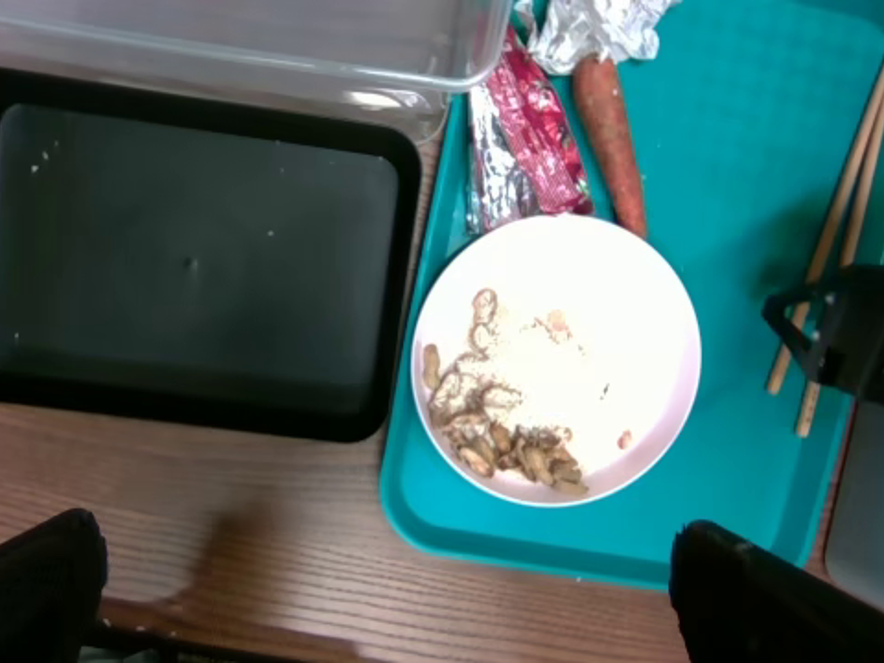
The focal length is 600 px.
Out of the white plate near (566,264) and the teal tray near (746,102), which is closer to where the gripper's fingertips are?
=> the white plate
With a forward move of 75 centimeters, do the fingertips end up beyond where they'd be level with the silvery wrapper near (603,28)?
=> yes
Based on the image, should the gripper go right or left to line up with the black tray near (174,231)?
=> left
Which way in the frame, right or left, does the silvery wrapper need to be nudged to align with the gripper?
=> left
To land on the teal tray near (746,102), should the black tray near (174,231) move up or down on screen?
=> up
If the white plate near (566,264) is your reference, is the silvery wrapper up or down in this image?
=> up
